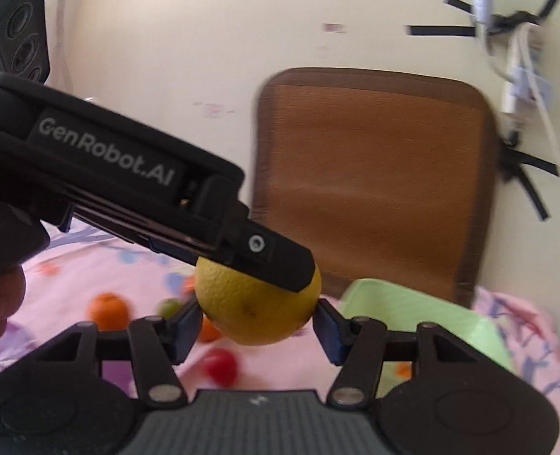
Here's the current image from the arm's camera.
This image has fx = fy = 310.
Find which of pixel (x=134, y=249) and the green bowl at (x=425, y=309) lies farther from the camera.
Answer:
pixel (x=134, y=249)
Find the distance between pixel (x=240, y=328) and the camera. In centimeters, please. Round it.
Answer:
11 centimeters
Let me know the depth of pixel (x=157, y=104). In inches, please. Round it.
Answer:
22 inches
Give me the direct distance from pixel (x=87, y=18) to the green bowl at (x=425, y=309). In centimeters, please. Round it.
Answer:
102 centimeters
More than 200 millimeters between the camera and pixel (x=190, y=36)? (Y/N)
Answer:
Y
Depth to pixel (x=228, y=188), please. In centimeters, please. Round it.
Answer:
8 centimeters
